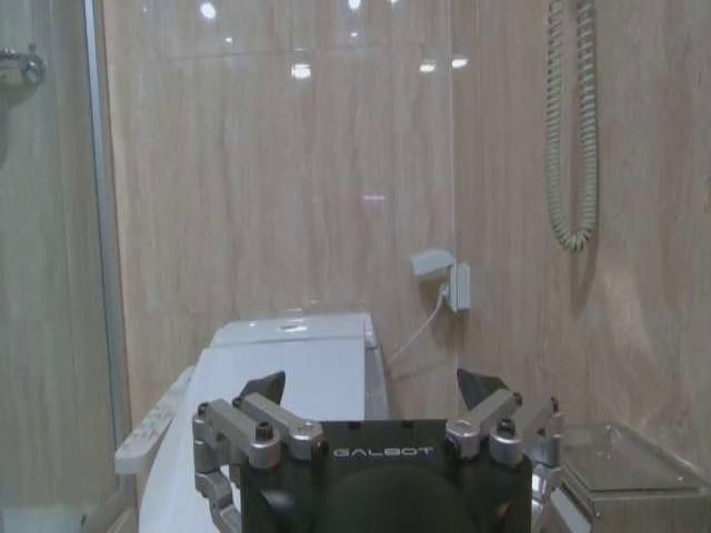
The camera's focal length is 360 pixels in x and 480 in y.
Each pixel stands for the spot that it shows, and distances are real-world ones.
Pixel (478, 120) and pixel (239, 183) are 71.8 centimeters apart.
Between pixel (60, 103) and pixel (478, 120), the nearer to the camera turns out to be pixel (478, 120).
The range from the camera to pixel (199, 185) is 113.2 centimeters.
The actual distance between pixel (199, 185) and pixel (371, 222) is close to 55.0 centimeters.
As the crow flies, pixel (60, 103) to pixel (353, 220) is 89.1 centimeters.
